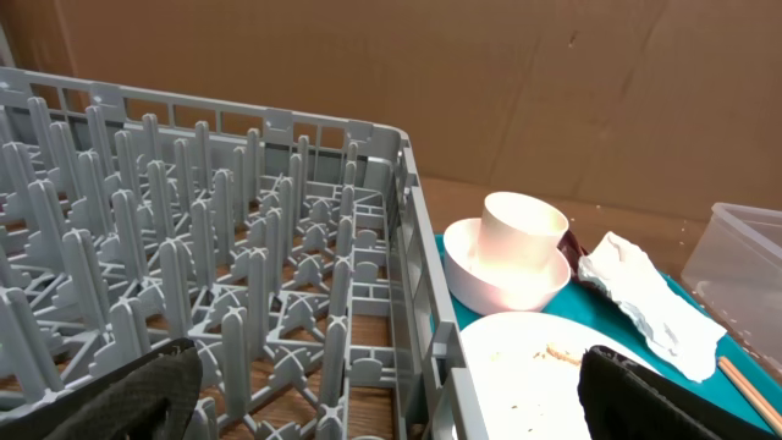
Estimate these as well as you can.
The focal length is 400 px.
Turning the photo 90 degrees so its left edge becomes the bottom, would the white cup be below or above the gripper?
above
Which side of the frame should the arm head for if it wants to avoid the white cup: left or right?
left
Pushed sideways the short way to the frame's border, which border does the teal tray located at [574, 304] hit, left or right?
right
